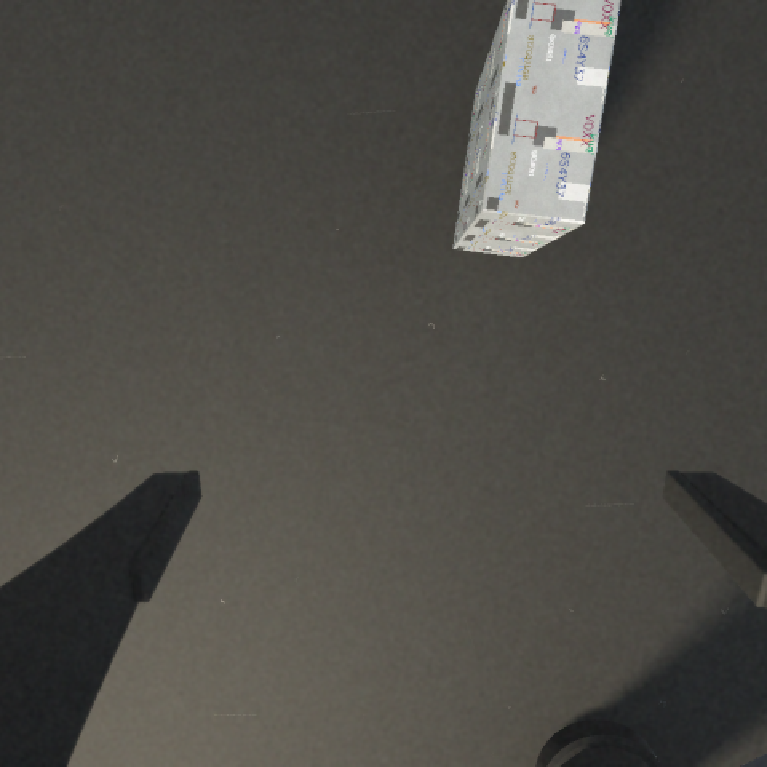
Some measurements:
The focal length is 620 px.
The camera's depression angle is 85°.
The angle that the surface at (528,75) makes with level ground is 0°.
